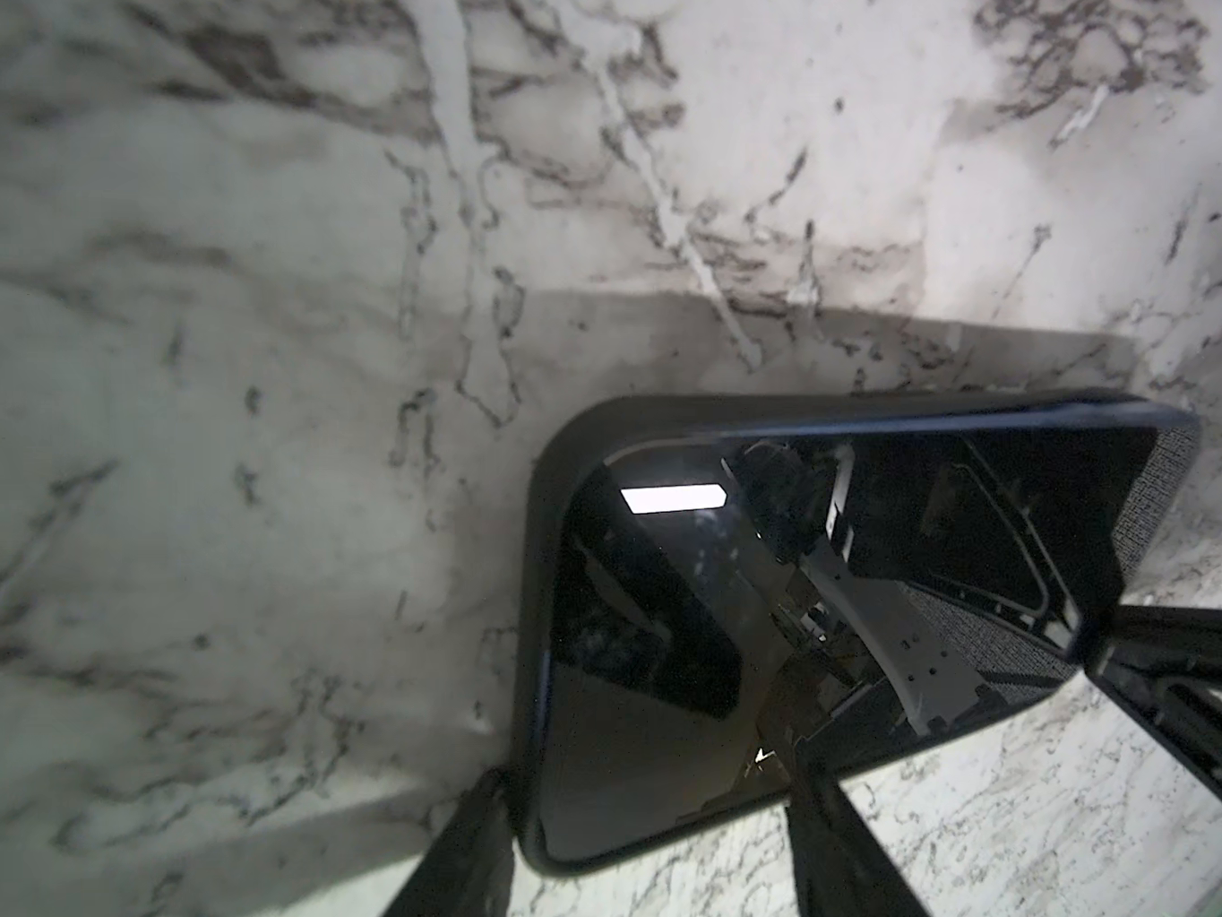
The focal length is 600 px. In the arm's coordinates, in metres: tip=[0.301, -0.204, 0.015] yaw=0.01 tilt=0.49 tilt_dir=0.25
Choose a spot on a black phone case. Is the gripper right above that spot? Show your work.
Black phone case: at (556, 462)
Going straight down, the gripper lands at: (633, 786)
Offset right in the picture ≈ -0.008 m
Offset up in the picture ≈ 0.052 m
Picture right, in the arm's axes = (cos(yaw), sin(yaw)) = (cos(0.01), sin(0.01)) = (1.000, 0.010)
Picture up, in the arm's axes = (-sin(yaw), cos(yaw)) = (-0.010, 1.000)
Move = offset right * picture right + offset up * picture up = -0.008 * (1.000, 0.010) + 0.052 * (-0.010, 1.000) = (-0.009, 0.052) m
Target = tip + move = (0.301, -0.204) + (-0.009, 0.052) = (0.292, -0.152) m
Length of the move = sqrt((-0.009)^2 + 0.052^2) = 0.053 m
Lined up (within 0.02 m)? 0.053 >= 0.02, so no
